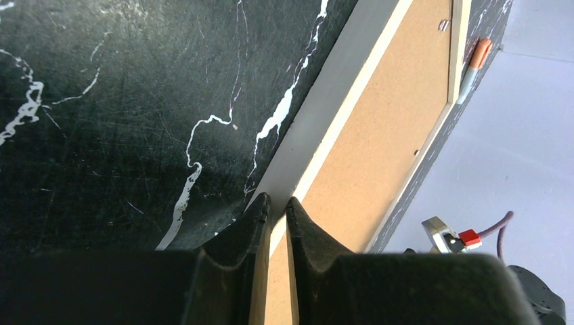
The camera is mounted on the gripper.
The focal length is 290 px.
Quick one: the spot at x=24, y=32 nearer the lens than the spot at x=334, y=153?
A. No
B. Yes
B.
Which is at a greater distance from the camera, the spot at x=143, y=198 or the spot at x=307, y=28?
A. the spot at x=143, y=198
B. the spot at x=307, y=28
B.
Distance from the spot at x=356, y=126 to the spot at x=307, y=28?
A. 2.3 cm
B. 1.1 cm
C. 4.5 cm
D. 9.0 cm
D.
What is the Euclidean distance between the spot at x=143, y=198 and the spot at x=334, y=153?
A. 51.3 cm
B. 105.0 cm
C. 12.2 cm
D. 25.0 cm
C.
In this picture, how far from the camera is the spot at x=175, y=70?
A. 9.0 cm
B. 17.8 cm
A.
